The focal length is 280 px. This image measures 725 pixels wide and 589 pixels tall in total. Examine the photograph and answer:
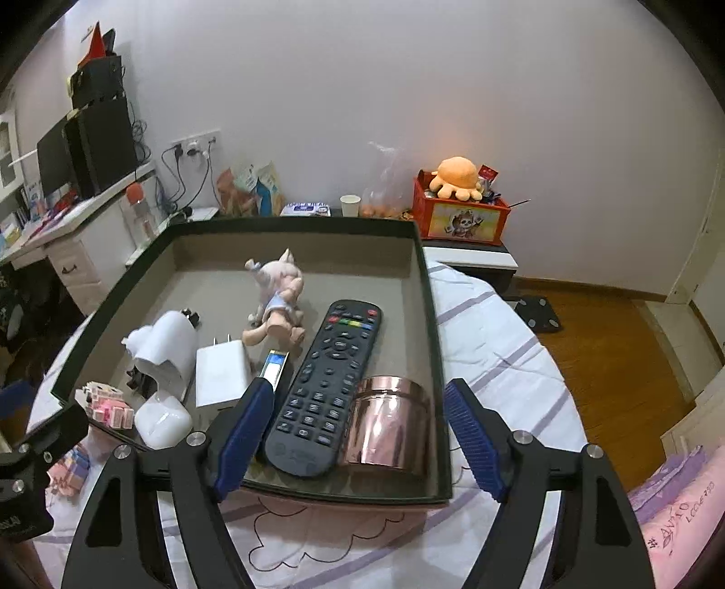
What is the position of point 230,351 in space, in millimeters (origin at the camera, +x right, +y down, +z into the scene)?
(-90, 29, 185)

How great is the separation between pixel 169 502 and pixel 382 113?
111.5cm

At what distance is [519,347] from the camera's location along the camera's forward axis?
0.718ft

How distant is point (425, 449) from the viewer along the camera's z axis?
13.4 cm

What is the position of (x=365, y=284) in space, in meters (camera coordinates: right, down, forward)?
(0.008, -0.026, 0.274)

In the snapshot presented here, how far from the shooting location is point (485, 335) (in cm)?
22.9

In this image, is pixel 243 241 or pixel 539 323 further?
pixel 539 323

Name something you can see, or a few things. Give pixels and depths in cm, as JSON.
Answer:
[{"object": "copper jar", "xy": [390, 426], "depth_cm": 13.4}, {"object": "white charger", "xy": [221, 376], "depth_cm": 17.1}, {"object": "orange plush", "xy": [457, 174], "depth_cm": 81.2}, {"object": "black remote", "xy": [326, 390], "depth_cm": 17.5}]

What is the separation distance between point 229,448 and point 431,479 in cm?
10.2

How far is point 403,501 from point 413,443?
37 millimetres

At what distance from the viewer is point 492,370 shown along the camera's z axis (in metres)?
0.203

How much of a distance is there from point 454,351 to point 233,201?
1.029 meters

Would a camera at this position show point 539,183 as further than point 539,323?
No

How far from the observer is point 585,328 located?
1.190 meters

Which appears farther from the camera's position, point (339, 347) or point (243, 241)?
point (243, 241)

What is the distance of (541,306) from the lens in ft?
4.199

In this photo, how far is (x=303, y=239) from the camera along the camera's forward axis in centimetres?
27.4

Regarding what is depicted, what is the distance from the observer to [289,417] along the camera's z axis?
15.8 cm
